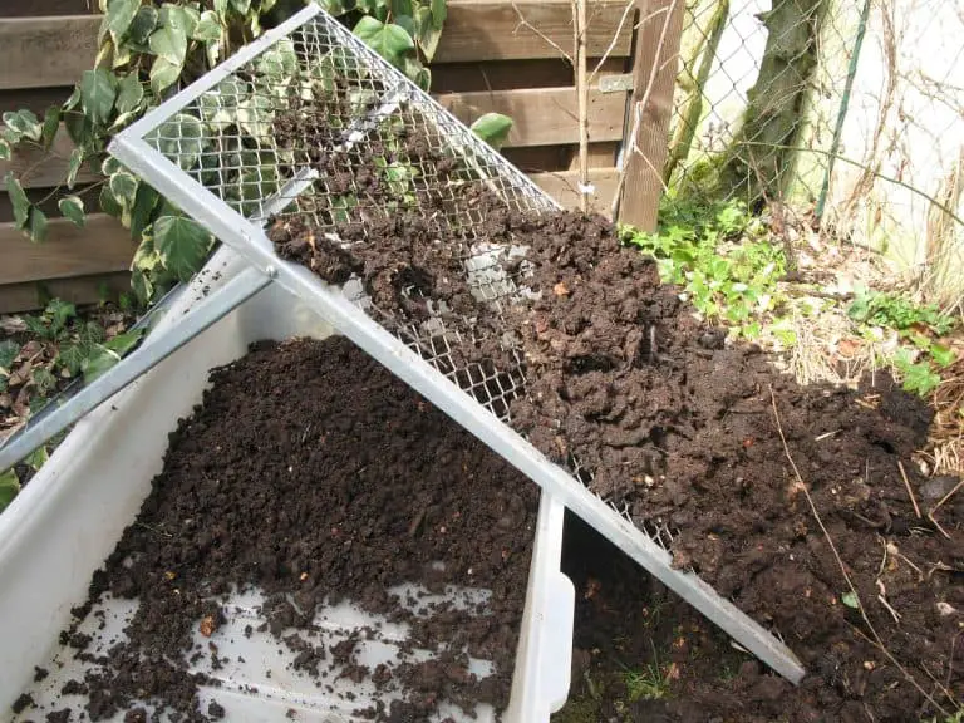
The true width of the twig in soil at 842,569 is 0.6 centimeters.
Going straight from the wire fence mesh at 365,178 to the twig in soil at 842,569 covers 69.0 centimeters.
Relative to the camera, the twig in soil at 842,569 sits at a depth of 108.0 centimeters.
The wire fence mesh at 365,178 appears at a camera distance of 117.2 centimeters.
